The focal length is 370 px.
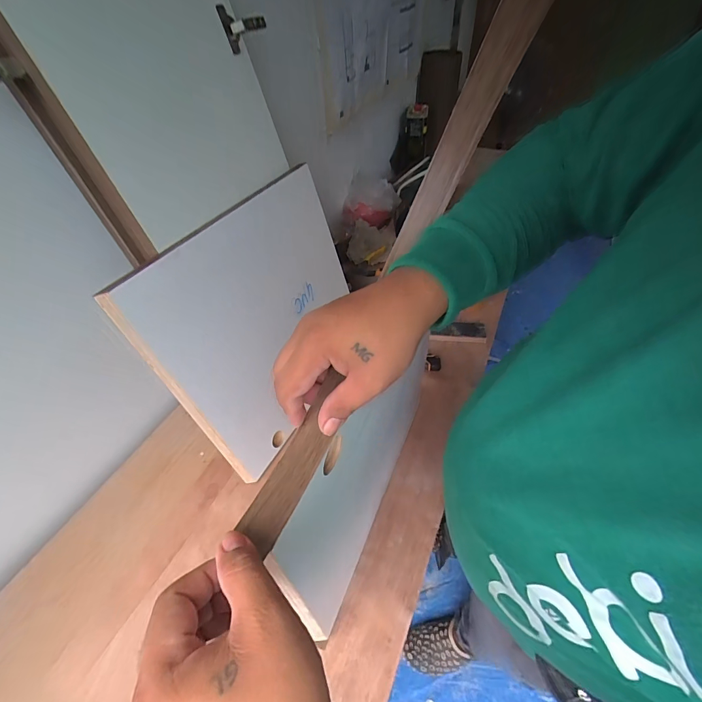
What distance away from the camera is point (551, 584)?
24.2 cm

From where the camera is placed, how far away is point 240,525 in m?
0.242

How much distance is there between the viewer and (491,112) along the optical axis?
0.918 feet

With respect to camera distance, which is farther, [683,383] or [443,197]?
[443,197]

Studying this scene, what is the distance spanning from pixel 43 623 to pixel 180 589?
61.2 centimetres

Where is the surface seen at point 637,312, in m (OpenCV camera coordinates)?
(0.150, -0.020, 0.195)

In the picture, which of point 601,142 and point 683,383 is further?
point 601,142

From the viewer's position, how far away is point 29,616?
584 millimetres

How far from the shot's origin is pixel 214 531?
651 millimetres

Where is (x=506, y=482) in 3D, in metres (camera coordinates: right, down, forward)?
(0.114, 0.097, 0.273)

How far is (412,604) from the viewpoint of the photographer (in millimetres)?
578

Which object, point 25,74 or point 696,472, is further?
point 25,74

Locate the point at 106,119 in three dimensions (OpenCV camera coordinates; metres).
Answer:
(-0.696, -0.661, 1.060)

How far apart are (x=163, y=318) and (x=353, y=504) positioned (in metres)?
0.503

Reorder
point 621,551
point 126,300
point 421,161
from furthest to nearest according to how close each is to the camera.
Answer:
point 421,161
point 126,300
point 621,551

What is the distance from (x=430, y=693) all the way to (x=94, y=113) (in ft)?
5.970

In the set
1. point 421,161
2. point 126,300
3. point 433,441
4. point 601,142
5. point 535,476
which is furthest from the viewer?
point 421,161

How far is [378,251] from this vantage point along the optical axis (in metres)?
1.184

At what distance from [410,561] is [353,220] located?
1.034 metres

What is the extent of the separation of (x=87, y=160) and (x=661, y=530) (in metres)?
0.633

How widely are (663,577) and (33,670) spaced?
2.588 ft

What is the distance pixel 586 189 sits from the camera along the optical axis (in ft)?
0.984

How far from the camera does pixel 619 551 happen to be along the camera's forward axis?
191 mm
